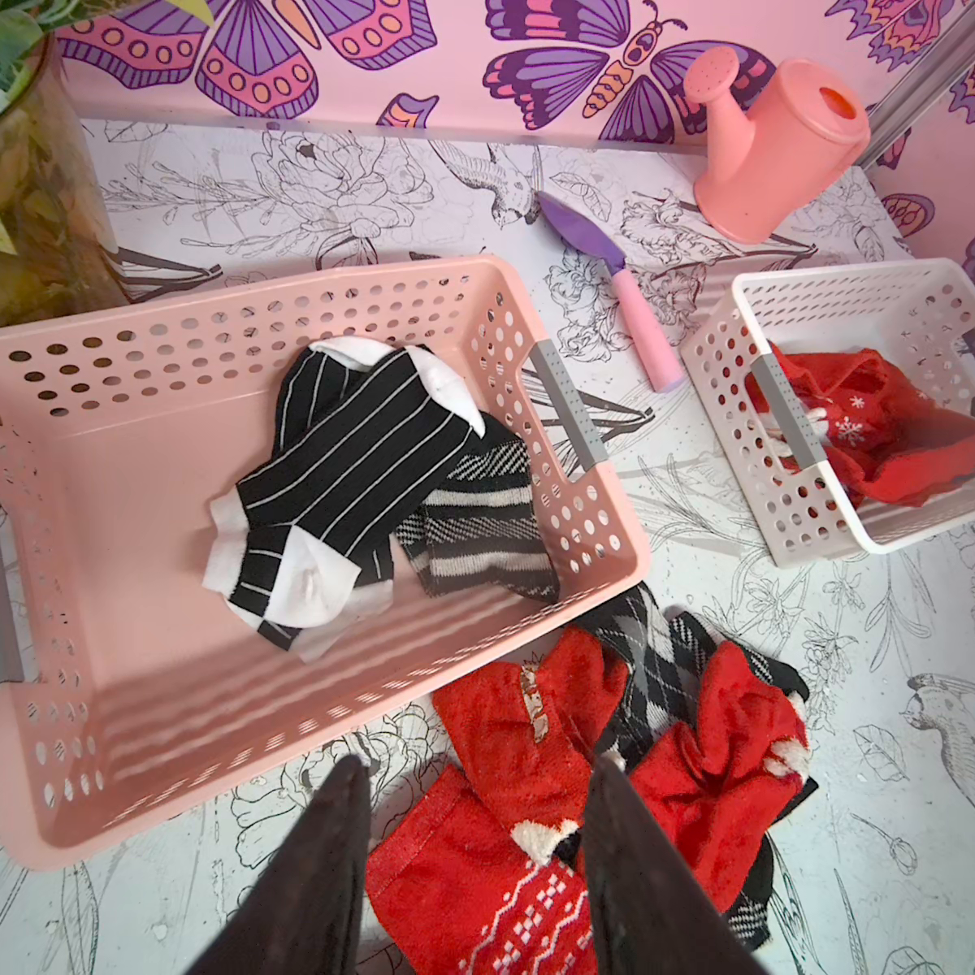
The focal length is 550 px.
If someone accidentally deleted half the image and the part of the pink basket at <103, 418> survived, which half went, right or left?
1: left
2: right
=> 2
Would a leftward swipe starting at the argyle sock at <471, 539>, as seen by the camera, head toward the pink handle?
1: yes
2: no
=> 2
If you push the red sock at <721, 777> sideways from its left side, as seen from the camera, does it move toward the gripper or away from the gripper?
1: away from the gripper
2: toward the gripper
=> 1
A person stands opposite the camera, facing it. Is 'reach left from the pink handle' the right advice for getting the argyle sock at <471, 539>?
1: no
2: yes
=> 1
